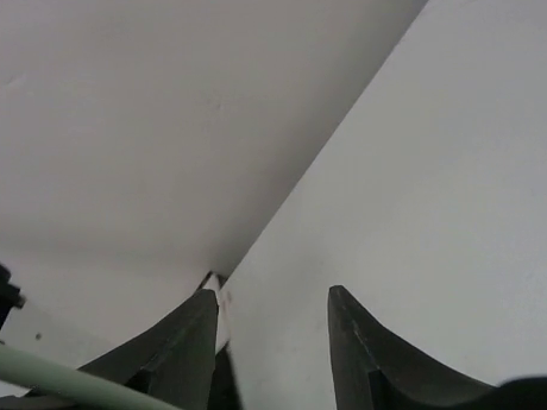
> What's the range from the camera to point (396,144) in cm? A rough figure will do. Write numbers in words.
Sixty-two centimetres
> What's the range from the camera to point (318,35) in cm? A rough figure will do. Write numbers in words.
Eighty centimetres
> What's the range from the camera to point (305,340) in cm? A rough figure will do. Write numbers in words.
Fifty-eight centimetres
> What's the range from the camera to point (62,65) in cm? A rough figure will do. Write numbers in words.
Seventy-one centimetres
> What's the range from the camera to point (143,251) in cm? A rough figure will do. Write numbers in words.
Eighty-seven centimetres
